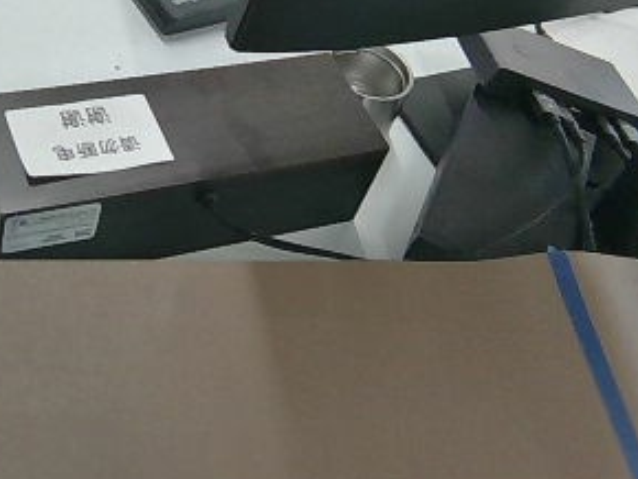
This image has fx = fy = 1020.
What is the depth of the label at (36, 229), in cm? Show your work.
Physical size ≈ 4.9 cm
Opposite edges: (2, 236), (98, 219)
Size in pixels = √((98 - 2)² + (236 - 219)²) = 97 px
Distance from the camera = focal length × physical size / size in pixels = 1020 × 4.9 / 97 = 51.5 cm
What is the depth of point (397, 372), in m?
0.434
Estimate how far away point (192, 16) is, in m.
0.705
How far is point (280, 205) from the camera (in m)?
0.577
